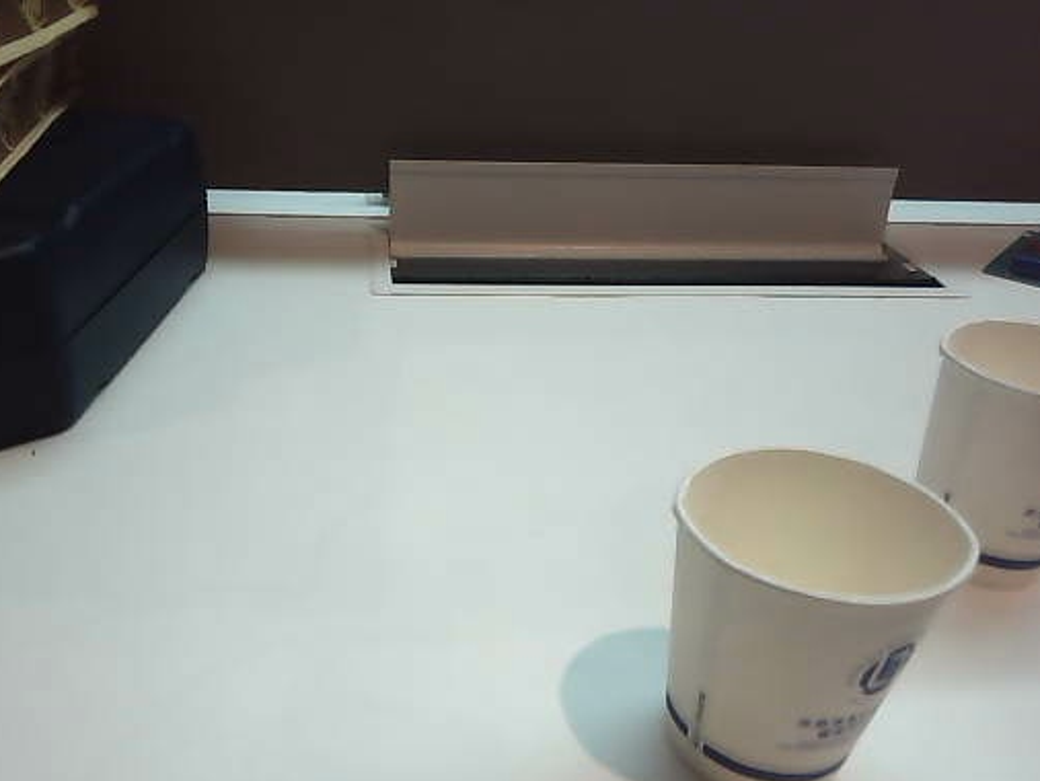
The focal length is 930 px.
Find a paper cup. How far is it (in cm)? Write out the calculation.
Position in the image: (816, 566)
Edges: (679, 749), (868, 468)
Size in the image = sqrt((868 - 679)^2 + (749 - 468)^2) = 339 px
Actual size ≈ 10.0 cm
Distance = focal length * actual size / size in the image = 930 * 10.0 / 339 = 27.4 cm
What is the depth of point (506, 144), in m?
0.687
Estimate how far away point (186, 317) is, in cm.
55.6
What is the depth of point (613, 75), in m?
0.663
